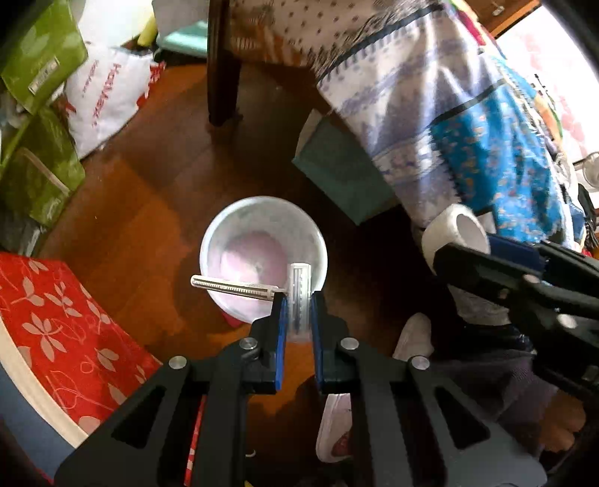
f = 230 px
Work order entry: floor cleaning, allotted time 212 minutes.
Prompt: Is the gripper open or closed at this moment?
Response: Closed around an object

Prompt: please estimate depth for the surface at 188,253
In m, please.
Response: 0.464 m

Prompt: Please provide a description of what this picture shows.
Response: A black and blue gripper holds a silvery, ridged object over a white round container on a brown wooden floor, surrounded by patterned fabrics, bags and part of a person.

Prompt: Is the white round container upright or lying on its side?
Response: Upright

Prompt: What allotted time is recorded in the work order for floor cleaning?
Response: 212 minutes

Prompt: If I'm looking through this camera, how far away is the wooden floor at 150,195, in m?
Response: 0.453 m

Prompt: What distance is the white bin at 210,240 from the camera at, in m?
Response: 0.299 m

